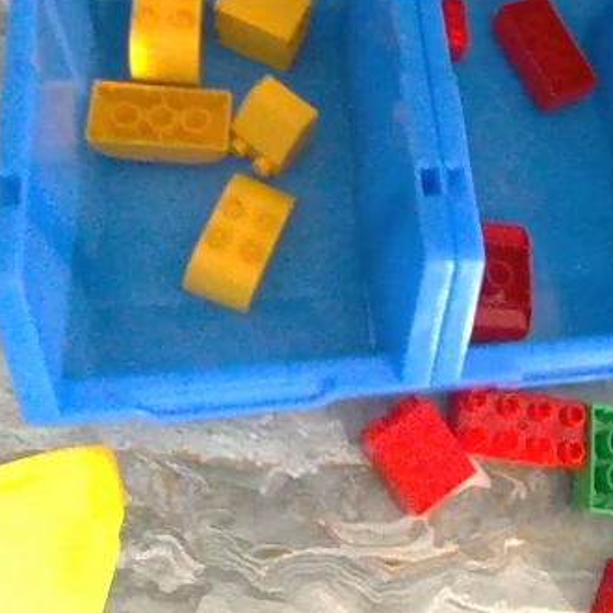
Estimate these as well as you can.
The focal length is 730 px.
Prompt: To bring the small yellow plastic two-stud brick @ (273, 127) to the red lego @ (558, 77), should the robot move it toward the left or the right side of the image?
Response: Right

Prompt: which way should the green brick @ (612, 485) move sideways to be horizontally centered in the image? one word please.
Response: Left

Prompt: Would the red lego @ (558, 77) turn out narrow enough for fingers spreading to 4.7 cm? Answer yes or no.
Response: Yes

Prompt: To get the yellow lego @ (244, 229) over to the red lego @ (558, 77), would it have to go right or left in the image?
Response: Right

